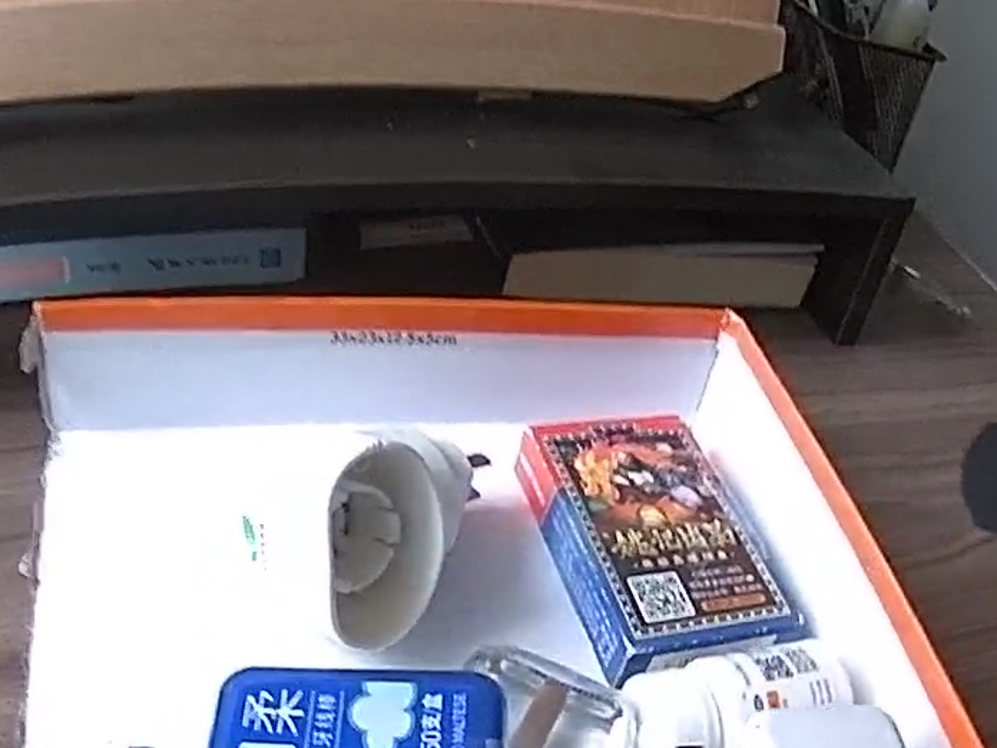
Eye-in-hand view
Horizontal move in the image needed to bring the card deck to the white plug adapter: left.
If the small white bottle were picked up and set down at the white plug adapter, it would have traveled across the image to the left.
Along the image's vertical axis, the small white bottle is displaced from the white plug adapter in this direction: down.
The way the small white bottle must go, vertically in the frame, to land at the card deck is up.
